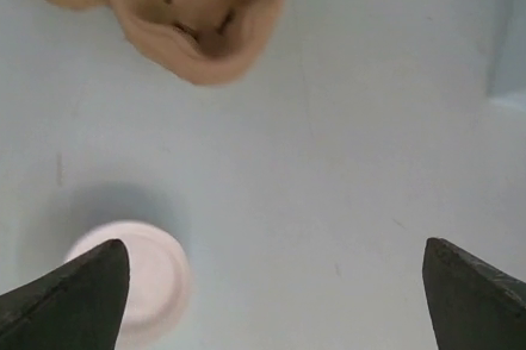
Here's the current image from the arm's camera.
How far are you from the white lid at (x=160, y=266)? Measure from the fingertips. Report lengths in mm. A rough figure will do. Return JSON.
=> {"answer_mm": 258}
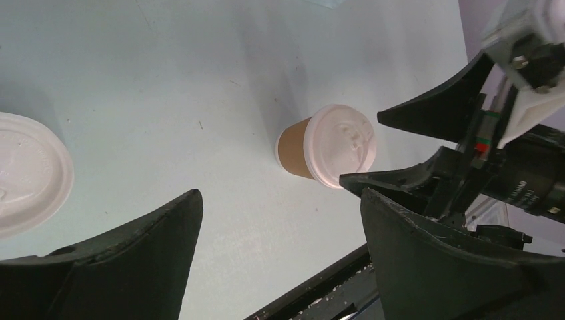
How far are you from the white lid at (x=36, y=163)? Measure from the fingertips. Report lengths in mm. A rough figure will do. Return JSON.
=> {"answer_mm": 207}
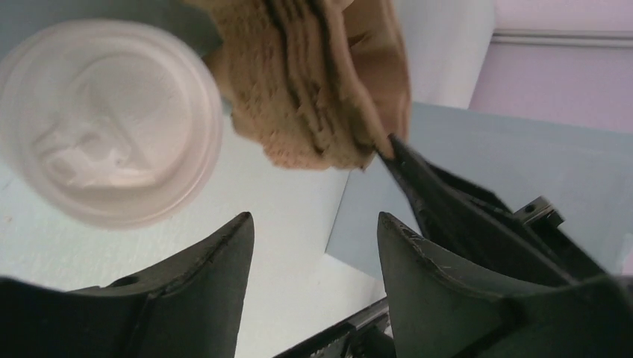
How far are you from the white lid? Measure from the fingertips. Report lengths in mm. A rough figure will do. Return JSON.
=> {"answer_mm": 105}
